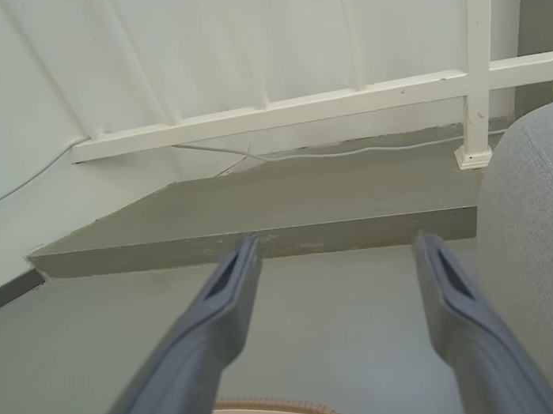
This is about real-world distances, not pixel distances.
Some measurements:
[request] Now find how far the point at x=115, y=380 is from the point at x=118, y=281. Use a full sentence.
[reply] The straight-line distance between the point at x=118, y=281 and the point at x=115, y=380 is 26.6 cm.
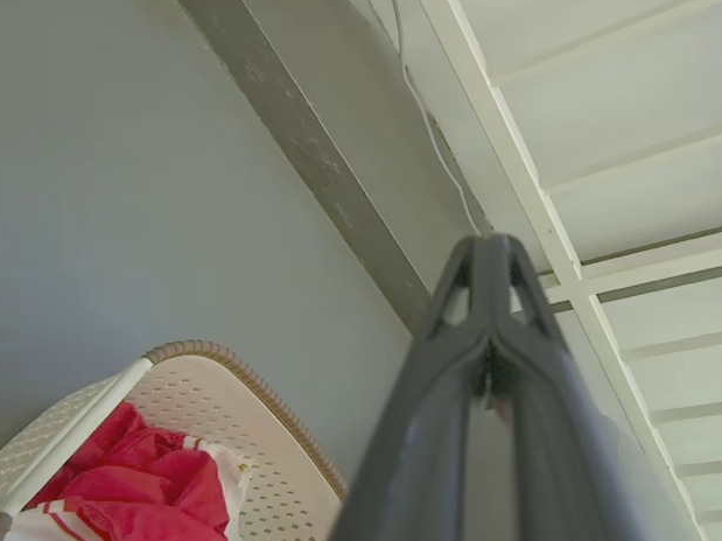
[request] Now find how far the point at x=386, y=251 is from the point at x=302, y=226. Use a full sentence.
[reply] The straight-line distance between the point at x=302, y=226 and the point at x=386, y=251 is 13.0 cm.
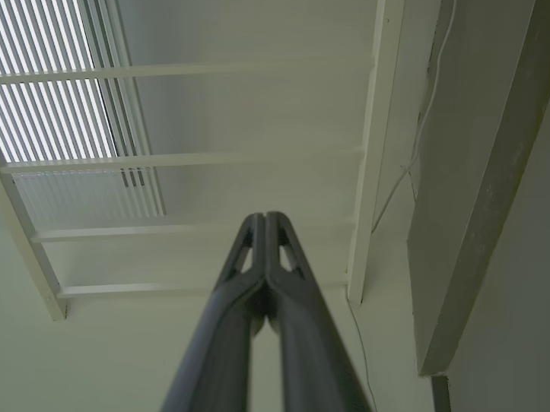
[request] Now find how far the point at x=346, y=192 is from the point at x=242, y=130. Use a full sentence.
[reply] The straight-line distance between the point at x=242, y=130 and the point at x=346, y=192 is 36.5 cm.
